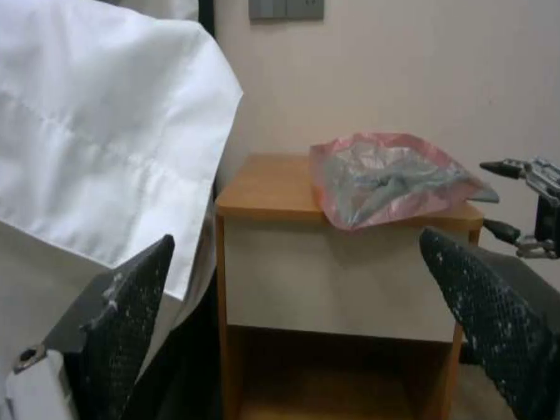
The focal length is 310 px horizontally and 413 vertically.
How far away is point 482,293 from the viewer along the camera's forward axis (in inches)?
3.52

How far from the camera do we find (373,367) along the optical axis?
75.2cm

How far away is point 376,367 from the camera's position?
0.751m

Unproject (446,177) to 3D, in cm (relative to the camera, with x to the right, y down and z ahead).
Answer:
(24.9, -3.6, 45.9)

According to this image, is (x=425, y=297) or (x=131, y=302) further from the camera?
(x=425, y=297)

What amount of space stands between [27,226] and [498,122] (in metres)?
0.871

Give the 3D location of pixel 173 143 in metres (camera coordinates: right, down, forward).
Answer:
(-0.062, -0.029, 0.176)

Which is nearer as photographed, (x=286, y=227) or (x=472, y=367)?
(x=286, y=227)

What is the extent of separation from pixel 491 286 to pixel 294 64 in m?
0.675

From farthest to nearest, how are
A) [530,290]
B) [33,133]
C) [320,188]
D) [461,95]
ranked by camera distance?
1. [461,95]
2. [320,188]
3. [33,133]
4. [530,290]

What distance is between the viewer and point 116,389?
0.083 metres

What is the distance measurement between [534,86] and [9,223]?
0.922 meters

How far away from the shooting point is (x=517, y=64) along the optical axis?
2.242 feet

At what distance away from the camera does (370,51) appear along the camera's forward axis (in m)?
0.690

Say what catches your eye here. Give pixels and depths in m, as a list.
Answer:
- table (266,185): 0.546 m
- bag (385,179): 0.487 m

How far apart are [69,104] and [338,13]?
2.056 feet

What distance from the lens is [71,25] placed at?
17.8 centimetres

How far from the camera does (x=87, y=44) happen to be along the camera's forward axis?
0.580ft
